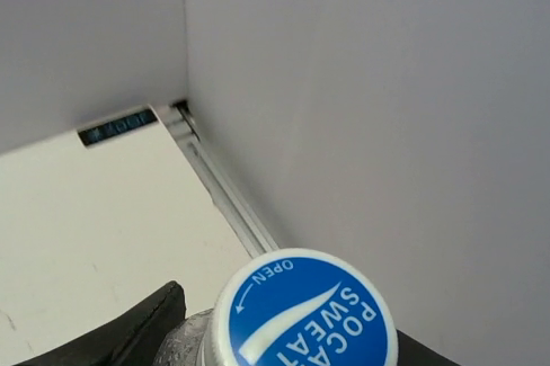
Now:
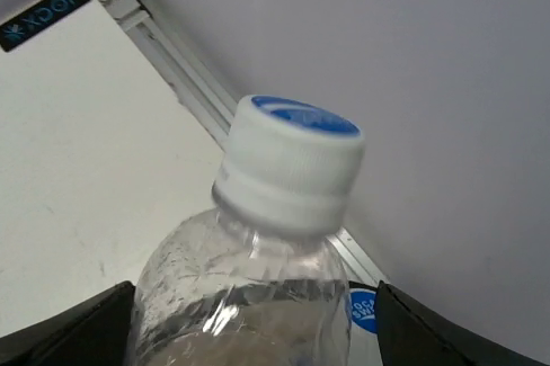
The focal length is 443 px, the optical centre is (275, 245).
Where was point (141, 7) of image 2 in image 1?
[192, 132]
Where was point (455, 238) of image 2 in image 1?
[418, 319]
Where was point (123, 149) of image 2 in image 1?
[163, 230]
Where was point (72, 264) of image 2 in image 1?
[105, 313]
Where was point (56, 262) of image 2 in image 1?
[91, 310]
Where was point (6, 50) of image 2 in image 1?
[86, 145]
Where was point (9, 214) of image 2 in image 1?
[60, 266]
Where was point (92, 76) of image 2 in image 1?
[148, 173]
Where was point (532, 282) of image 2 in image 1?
[471, 351]
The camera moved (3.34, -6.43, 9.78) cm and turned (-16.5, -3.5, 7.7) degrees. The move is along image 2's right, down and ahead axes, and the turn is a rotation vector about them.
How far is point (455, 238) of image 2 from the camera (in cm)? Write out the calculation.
Match in image 1: (418, 319)
Lens distortion: small
Corrected for the turn = (418, 319) rotated by (16.5, 3.5, -7.7) degrees = (449, 169)
Disparity in y = 169 - 238 = -69 px
Pixels from centre = 169 - 245 = -76 px
Depth = (focal length * move down - pixels from centre * move ahead) / disparity = (443 * (-6.43) - (-76) * 9.78) / (-69) = (-2848.49 - (-743.28)) / (-69) = -2105.21 / (-69) = 30.5 cm
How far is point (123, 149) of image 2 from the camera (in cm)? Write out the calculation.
Match in image 1: (163, 230)
Lens distortion: small
Corrected for the turn = (163, 230) rotated by (16.5, 3.5, -7.7) degrees = (177, 113)
Disparity in x = 177 - 123 = 54 px
Pixels from centre = 177 - 275 = -98 px
Depth = (focal length * move right - pixels from centre * move ahead) / disparity = (443 * 3.34 - (-98) * 9.78) / 54 = (1479.62 - (-958.44)) / 54 = 2438.06 / 54 = 45.1 cm
